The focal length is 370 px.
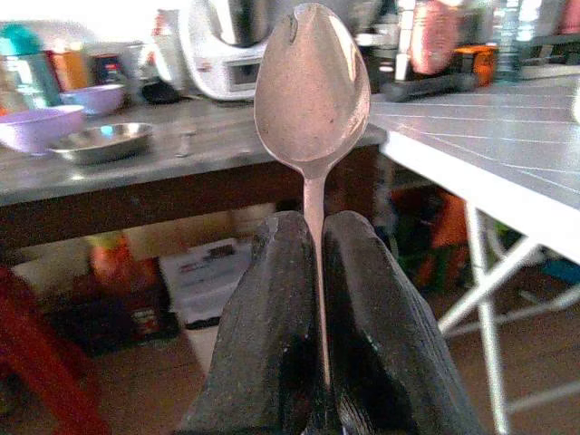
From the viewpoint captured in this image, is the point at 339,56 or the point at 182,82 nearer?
the point at 339,56

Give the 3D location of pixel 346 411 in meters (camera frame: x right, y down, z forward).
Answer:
(0.011, 0.037, 0.067)

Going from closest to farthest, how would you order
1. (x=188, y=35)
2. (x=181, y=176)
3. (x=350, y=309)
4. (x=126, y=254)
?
(x=350, y=309) → (x=181, y=176) → (x=188, y=35) → (x=126, y=254)

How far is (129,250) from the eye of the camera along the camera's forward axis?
105.0 centimetres

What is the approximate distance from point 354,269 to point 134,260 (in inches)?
43.40

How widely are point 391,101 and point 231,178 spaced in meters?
0.400

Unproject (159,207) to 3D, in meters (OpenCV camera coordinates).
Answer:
(-0.185, -0.009, 0.525)

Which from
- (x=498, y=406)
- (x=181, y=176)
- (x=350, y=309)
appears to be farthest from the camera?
(x=498, y=406)

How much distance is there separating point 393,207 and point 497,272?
0.374 m

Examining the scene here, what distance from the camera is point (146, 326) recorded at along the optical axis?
3.746ft

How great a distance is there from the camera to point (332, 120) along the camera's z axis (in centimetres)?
12.0

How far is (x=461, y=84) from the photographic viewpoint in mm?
750

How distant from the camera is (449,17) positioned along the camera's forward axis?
2.551 feet

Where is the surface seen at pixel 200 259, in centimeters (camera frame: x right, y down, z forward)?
(-25.1, 13.0, 104.6)

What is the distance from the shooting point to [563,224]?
28.8 centimetres

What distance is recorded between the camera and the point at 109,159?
52.4 centimetres

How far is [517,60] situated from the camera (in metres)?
0.794

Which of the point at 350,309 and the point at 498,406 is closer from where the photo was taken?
the point at 350,309

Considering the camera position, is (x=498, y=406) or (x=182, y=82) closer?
(x=498, y=406)

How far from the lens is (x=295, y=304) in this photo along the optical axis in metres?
0.063

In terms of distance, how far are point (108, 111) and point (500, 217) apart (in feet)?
2.860

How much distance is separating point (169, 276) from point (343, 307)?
1053mm

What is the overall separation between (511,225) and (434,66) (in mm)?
572
